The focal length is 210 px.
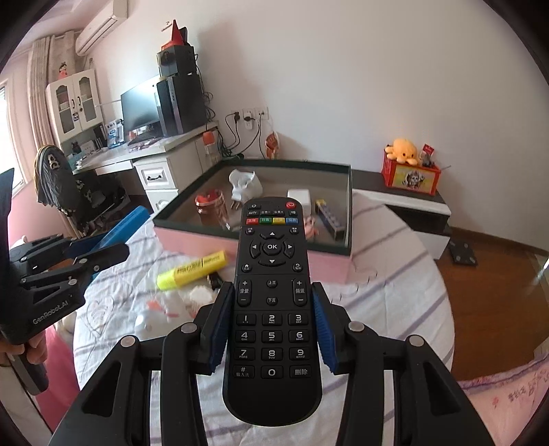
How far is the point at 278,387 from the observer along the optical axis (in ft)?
0.247

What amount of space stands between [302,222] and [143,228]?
356mm

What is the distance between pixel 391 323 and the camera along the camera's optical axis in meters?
0.188

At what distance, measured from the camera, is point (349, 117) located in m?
1.054

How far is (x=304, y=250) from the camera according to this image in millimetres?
128

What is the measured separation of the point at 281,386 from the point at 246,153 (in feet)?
4.847

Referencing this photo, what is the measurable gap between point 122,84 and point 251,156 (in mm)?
1527

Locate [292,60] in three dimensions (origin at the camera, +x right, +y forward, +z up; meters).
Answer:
(0.125, 0.915, 1.017)

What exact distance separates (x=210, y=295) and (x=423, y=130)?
4.613 feet

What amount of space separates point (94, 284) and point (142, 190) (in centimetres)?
216.2

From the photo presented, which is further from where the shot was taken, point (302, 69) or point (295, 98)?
point (295, 98)

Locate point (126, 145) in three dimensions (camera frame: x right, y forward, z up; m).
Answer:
(-1.189, 1.336, 0.739)

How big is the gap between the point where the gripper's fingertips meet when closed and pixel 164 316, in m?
0.130

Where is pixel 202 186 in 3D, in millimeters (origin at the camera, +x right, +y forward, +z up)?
(-135, 397, 95)

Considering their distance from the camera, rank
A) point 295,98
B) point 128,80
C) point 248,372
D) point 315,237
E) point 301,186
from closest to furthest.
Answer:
point 248,372, point 315,237, point 301,186, point 295,98, point 128,80

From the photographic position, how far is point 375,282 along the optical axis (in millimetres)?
234

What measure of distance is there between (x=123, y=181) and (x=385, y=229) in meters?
2.655

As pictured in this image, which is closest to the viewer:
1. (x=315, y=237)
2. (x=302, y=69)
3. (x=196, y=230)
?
(x=196, y=230)

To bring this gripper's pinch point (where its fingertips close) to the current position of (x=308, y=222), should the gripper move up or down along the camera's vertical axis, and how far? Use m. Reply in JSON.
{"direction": "up", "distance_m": 0.054}

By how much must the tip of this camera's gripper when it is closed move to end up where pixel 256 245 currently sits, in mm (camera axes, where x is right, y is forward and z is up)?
(-10, 1, 30)

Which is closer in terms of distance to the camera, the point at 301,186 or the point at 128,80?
the point at 301,186

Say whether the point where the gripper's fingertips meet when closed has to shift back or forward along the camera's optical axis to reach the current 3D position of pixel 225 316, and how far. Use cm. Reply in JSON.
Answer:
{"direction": "back", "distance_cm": 3.8}

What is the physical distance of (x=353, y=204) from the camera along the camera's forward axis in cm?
36.0

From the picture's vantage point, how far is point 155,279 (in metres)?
0.269

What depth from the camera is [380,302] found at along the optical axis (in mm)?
211

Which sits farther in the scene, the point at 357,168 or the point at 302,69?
the point at 357,168

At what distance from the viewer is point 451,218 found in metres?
1.167
